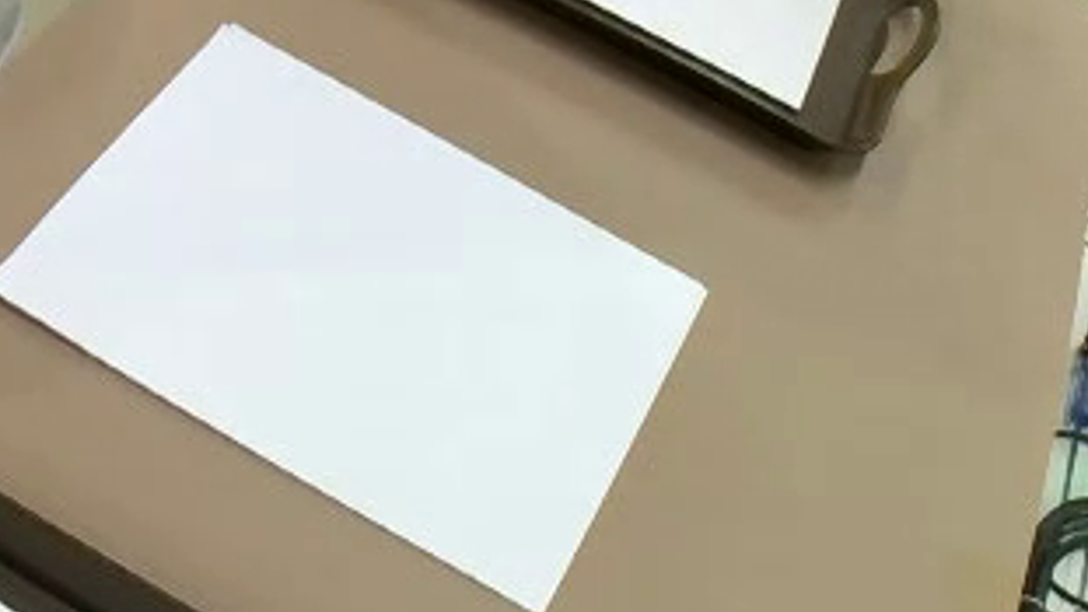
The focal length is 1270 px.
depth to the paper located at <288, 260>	60.5 cm
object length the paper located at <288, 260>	29.6 cm
